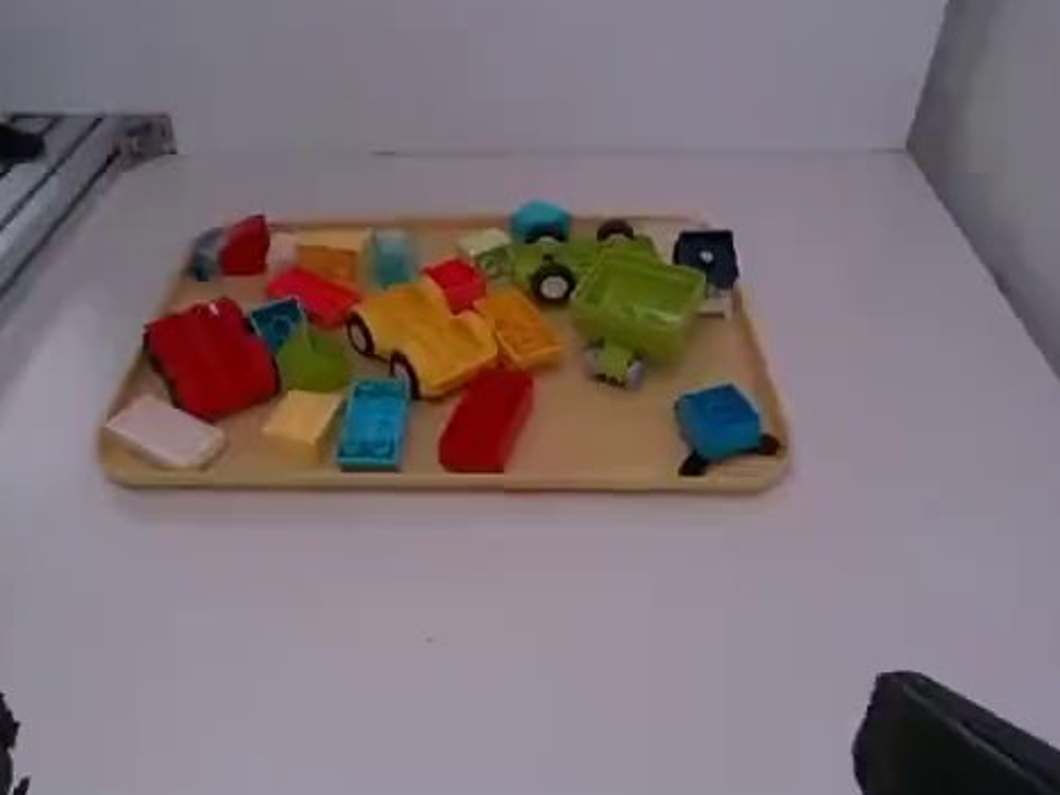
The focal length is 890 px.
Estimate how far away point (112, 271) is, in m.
0.650
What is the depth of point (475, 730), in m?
0.367
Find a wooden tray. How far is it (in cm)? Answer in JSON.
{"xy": [659, 475], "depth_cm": 46.5}
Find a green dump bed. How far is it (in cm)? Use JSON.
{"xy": [636, 300], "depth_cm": 52.4}
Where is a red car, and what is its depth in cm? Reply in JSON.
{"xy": [209, 360], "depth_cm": 51.6}
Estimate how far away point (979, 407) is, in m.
0.497
